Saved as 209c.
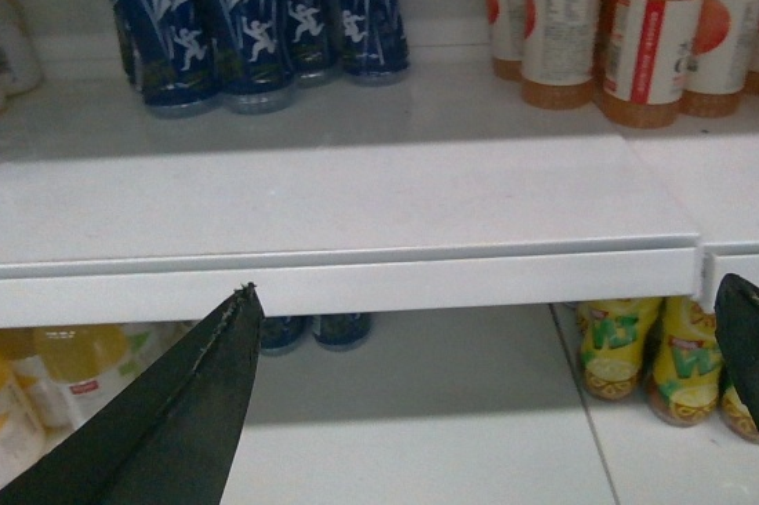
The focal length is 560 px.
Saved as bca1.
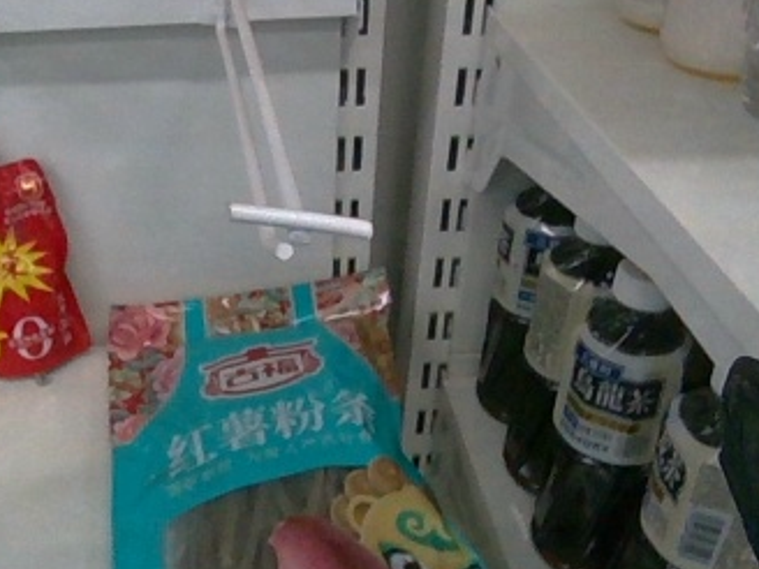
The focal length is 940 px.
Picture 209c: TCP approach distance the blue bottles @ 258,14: 39.3 centimeters
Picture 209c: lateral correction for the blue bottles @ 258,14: Left by 15.1 centimeters
